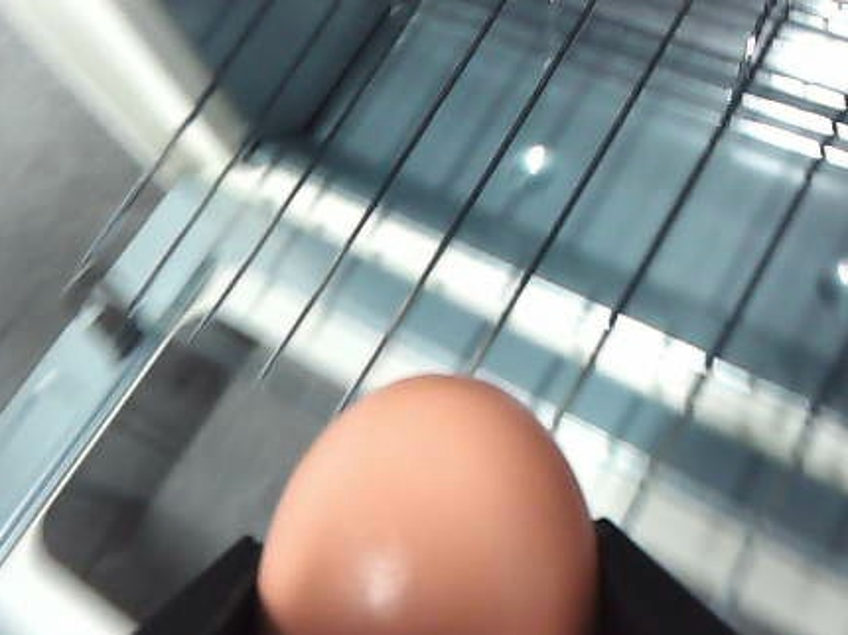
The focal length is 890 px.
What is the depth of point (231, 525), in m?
0.292
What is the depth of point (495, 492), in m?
0.102
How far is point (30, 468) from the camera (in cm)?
32.0
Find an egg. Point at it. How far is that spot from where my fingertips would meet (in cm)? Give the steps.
Where the fingertips would meet: pixel (429, 557), depth: about 12.3 cm
Egg: pixel (430, 555), depth: about 9.8 cm
Ahead = object depth - fingertip depth = 9.8 - 12.3 = -2.5 cm
Right of the fingertips: about 0.0 cm
Down from the fingertips: about -0.6 cm
Total distance = sqrt(ahead^2 + right^2 + down^2) = sqrt((-2.5)^2 + 0.0^2 + (-0.6)^2) = 2.6 cm
